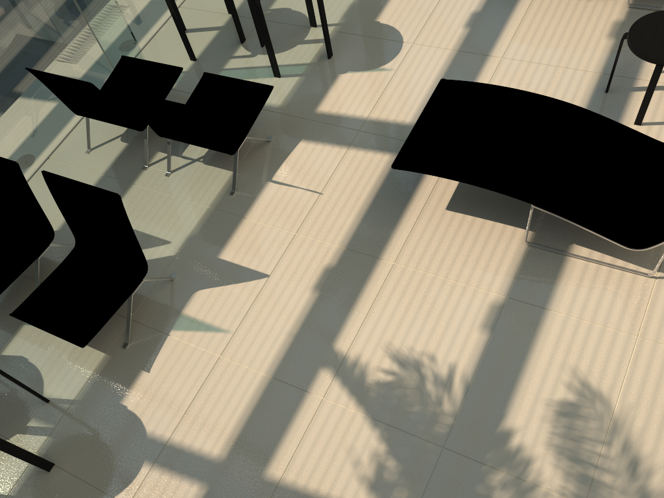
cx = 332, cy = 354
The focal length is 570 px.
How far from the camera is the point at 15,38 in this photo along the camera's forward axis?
4.61m

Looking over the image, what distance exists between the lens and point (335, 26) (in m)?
5.41

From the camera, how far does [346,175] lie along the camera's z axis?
451cm

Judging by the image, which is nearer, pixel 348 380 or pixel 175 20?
pixel 348 380

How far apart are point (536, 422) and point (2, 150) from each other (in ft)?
15.7

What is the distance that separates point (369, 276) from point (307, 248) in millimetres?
560

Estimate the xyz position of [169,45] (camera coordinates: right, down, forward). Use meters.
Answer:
(-1.64, -3.13, 5.72)

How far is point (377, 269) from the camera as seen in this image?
4.05 m

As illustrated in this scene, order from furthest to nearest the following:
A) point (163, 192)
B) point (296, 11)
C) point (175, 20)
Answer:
point (296, 11)
point (175, 20)
point (163, 192)

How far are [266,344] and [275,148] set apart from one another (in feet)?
6.21

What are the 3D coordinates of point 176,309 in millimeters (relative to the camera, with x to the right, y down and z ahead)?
(-1156, -330, 4190)

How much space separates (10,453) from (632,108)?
500 cm

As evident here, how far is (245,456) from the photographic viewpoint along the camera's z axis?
3571 millimetres

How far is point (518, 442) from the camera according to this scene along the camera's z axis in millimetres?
3325

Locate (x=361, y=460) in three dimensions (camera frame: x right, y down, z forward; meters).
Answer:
(0.18, 0.65, 3.43)

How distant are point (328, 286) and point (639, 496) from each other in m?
2.33

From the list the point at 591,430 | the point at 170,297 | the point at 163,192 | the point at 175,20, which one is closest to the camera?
the point at 591,430

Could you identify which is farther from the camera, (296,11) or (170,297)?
(296,11)

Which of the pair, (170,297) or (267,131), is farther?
(267,131)

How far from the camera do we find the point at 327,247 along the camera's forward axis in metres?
4.21

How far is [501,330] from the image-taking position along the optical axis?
145 inches

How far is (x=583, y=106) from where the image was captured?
4.42 metres

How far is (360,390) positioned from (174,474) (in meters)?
1.30
